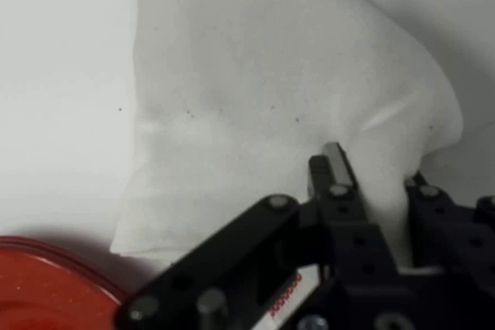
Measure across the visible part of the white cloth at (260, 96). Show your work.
Actual size ≈ 15.5 cm
Opposite edges: (135, 85), (460, 115)
Size in pixels = √((460 - 135)² + (115 - 85)²) = 326 px
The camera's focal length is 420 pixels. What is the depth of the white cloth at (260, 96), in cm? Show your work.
Distance from the camera = focal length × actual size / size in pixels = 420 × 15.5 / 326 = 20.0 cm
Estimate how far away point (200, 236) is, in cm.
21.6
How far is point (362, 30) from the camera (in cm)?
17.3
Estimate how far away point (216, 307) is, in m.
0.084
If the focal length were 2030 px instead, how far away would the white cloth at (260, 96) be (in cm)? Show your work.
Distance from the camera = focal length × actual size / size in pixels = 2030 × 15.5 / 326 = 96.5 cm
